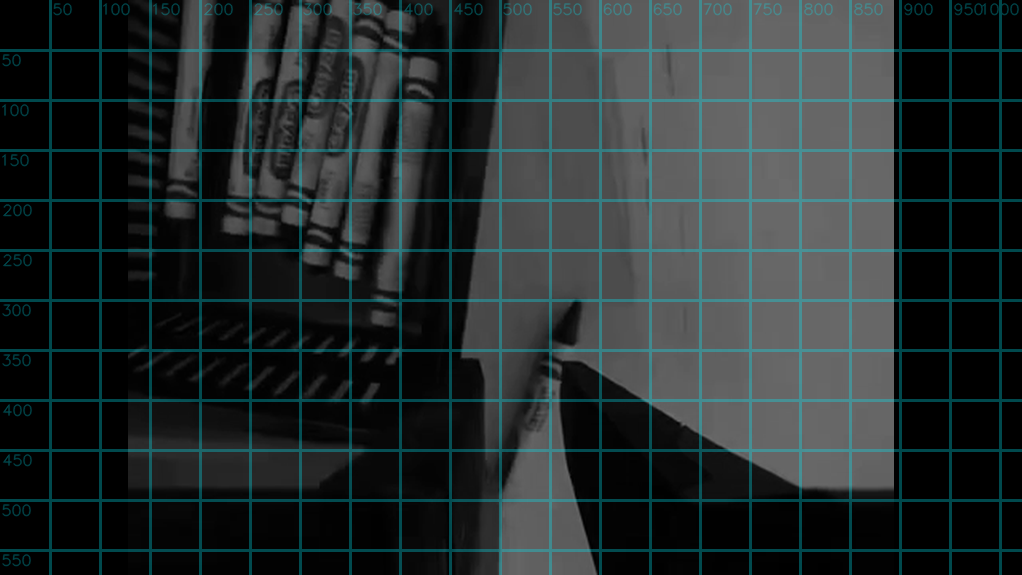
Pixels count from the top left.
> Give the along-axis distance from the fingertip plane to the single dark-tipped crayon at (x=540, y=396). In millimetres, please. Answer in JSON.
{"estimate_mm": 44}
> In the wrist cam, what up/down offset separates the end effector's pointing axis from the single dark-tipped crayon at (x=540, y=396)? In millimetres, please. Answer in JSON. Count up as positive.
{"up_mm": -32}
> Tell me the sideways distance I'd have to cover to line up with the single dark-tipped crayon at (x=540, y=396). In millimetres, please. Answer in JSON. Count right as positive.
{"right_mm": 10}
